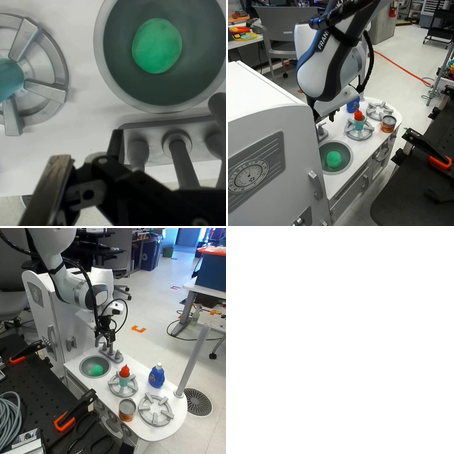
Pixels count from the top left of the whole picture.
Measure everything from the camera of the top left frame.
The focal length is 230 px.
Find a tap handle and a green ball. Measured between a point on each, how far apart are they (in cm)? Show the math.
Tap handle: pixel (137, 152), depth ≈ 29.3 cm
Green ball: pixel (157, 45), depth ≈ 29.0 cm
Gap across the image ≈ 13.8 cm
Depth gap = 29.3 − 29.0 = 0.3 cm
Distance = √(gap across the image² + depth gap²) = √(13.8² + 0.3²) = 13.8 cm
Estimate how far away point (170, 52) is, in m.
0.293
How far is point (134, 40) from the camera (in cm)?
29.1
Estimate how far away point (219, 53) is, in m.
0.275
